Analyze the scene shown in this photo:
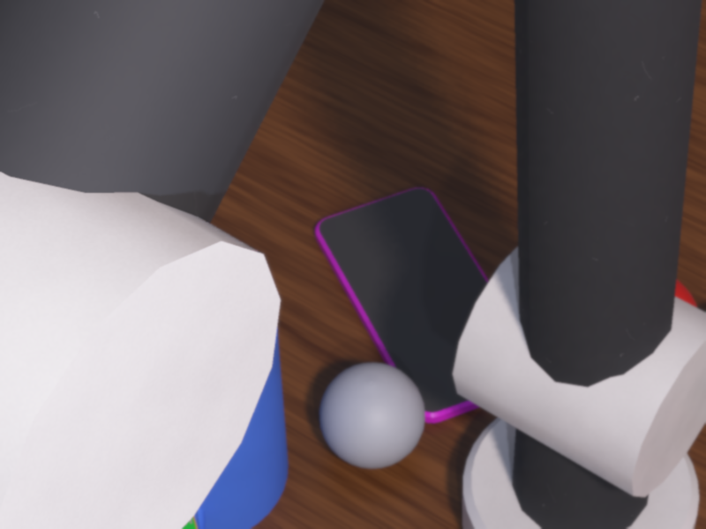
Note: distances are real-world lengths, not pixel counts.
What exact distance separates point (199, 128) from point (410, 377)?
661 millimetres

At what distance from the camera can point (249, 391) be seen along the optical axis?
45.4 cm

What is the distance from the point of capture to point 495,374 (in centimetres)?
90.6

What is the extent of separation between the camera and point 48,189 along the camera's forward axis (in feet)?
1.348

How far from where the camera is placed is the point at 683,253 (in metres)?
1.140

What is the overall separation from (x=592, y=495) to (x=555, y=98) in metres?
0.272

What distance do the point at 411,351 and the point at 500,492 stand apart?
0.119 metres

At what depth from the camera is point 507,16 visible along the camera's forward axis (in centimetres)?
126.8

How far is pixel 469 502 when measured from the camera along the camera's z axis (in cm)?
99.7

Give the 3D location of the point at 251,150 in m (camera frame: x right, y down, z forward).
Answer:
(-0.059, -0.067, 1.198)

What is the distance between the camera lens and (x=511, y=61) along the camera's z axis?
124.2 centimetres

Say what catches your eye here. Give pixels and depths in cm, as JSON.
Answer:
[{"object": "phone", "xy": [409, 287], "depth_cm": 111.7}]

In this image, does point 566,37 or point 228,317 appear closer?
point 228,317

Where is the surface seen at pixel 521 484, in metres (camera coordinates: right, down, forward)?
(0.081, 0.106, 0.978)

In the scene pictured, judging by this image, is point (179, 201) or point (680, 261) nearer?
point (179, 201)

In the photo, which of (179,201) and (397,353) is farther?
(397,353)

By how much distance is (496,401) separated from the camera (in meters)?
0.915

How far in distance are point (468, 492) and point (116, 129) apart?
2.002 ft
